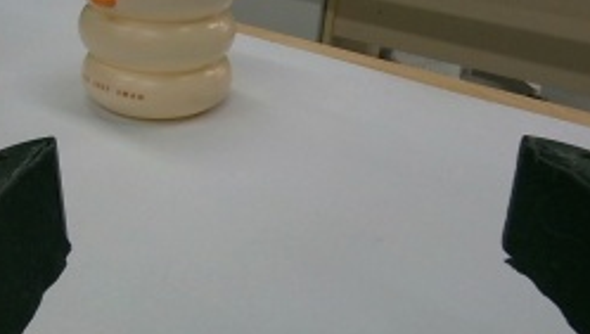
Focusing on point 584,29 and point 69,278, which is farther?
point 584,29

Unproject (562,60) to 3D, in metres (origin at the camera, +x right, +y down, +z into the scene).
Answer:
(0.672, -0.273, 1.356)

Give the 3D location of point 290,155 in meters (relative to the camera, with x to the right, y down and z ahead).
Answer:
(-0.004, -0.007, 0.310)

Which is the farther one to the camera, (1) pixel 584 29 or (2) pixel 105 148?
(1) pixel 584 29

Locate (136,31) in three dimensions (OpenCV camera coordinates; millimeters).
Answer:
(-93, -79, 290)

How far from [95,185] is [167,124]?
0.079 m

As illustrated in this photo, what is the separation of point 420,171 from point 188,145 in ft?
0.453

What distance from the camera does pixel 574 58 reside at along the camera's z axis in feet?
4.400

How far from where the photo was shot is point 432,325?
0.210 meters

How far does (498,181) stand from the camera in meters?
0.314

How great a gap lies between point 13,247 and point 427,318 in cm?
17.4

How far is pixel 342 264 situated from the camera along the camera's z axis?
233mm

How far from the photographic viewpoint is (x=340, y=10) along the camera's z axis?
1562mm

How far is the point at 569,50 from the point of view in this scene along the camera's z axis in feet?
4.391

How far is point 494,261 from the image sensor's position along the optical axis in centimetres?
24.9

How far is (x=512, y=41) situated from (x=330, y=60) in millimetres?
1087

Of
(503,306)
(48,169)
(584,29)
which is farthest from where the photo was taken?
(584,29)

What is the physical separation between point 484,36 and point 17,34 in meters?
1.258

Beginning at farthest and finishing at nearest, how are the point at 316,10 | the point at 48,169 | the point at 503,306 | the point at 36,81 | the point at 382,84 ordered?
the point at 316,10
the point at 382,84
the point at 36,81
the point at 503,306
the point at 48,169

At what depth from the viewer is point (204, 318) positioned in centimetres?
19.6

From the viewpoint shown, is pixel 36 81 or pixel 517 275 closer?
pixel 517 275

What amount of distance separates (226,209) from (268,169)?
0.046m

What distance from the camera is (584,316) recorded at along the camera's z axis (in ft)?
0.283
